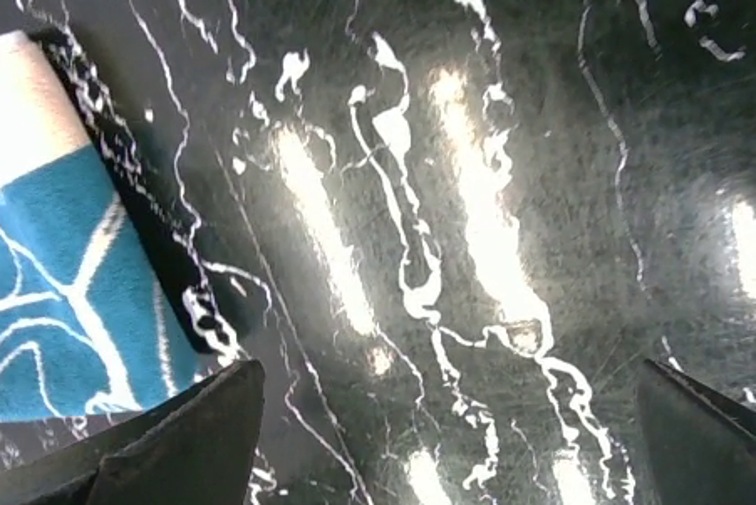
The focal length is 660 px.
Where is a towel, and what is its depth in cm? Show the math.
Position in the image: (42, 319)
Endpoints: (37, 48), (54, 415)
Size in the image = sqrt((54 - 37)**2 + (415 - 48)**2) = 367 px
True size ~ 18.9 cm
Depth = focal length * true size / size in the image = 660 * 18.9 / 367 = 34.0 cm
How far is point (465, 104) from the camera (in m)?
0.246
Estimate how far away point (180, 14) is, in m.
0.268
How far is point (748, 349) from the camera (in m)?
0.255
